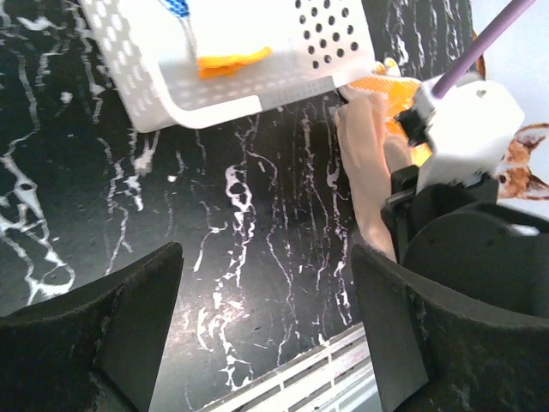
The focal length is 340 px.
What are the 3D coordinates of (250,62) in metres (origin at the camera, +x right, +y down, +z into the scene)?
(-0.015, -0.128, 0.291)

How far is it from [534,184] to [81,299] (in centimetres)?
79.9

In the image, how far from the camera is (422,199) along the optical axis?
0.751ft

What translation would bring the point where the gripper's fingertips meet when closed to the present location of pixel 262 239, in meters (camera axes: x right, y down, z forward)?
(-0.004, 0.011, 0.176)

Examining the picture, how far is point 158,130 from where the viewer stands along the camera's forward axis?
0.25 m

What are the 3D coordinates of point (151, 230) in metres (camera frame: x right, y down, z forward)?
(-0.091, 0.017, 0.261)

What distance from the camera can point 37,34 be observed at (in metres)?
0.22

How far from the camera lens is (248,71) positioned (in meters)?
0.31

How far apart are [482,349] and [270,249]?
0.902 feet

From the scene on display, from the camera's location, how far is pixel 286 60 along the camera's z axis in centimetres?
34.0

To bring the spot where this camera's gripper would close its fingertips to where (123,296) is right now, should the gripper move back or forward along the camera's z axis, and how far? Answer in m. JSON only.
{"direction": "back", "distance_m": 0.059}

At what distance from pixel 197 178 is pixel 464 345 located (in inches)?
9.71

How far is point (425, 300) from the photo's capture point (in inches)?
3.21

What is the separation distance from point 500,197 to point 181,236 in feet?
2.29

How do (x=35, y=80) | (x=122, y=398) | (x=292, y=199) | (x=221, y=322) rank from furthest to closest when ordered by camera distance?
(x=292, y=199) → (x=221, y=322) → (x=35, y=80) → (x=122, y=398)

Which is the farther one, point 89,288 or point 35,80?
point 35,80

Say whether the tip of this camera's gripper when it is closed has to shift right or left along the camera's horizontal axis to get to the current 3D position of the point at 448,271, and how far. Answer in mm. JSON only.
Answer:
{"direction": "right", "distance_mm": 82}

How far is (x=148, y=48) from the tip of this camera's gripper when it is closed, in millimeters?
126

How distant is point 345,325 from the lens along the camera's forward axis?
39.5cm

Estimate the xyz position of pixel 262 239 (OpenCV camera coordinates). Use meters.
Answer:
(-0.005, 0.029, 0.325)

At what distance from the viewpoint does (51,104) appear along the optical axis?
22.2 centimetres

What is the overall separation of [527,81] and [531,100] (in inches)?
1.50

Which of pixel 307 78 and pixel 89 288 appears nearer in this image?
pixel 89 288

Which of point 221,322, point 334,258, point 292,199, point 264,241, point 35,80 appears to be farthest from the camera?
point 334,258

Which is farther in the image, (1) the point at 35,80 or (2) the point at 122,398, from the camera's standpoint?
(1) the point at 35,80

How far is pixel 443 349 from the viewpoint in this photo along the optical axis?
71 mm

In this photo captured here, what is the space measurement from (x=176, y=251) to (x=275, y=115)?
0.23 metres
